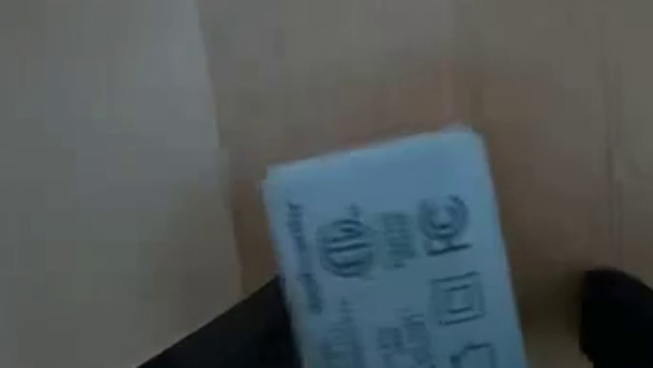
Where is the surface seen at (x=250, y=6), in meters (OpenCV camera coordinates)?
(-0.012, -0.029, 0.103)

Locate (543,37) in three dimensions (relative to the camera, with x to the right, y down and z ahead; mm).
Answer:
(34, -23, 95)

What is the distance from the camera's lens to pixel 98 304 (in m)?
0.11

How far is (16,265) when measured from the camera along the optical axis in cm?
11.4

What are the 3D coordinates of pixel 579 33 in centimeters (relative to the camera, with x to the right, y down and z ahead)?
(4.0, -2.4, 9.4)

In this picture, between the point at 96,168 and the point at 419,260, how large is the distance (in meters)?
0.07

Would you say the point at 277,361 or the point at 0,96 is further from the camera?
the point at 0,96

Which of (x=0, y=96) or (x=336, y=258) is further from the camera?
(x=0, y=96)

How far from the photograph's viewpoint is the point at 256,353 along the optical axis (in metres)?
0.08

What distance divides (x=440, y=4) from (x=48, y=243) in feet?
0.26

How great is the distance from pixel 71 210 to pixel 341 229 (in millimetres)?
61

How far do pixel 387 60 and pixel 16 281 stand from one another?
0.249 ft

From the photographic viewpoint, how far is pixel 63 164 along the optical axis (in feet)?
0.36

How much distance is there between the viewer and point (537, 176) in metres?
0.10

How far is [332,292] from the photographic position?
0.07 meters

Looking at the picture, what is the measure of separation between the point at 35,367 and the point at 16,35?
5.8 centimetres

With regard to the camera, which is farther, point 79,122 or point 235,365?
point 79,122

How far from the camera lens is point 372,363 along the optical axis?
2.81 inches

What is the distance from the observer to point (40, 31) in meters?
0.11

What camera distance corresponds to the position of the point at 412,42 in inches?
3.89
